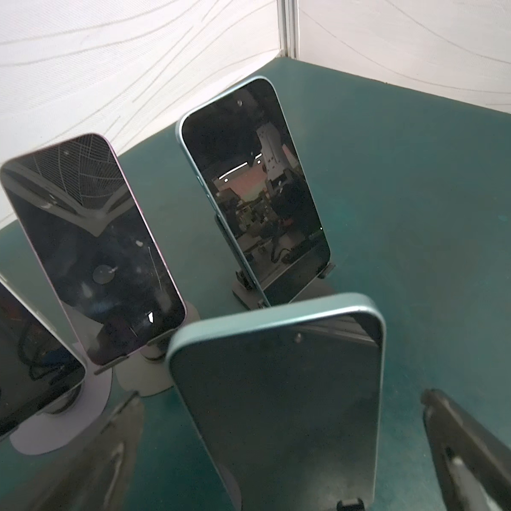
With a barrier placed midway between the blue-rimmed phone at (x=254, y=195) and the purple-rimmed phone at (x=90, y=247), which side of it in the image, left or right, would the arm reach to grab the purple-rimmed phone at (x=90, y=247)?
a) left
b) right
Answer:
a
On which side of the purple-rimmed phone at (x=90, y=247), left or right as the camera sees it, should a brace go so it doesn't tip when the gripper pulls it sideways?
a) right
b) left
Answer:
a
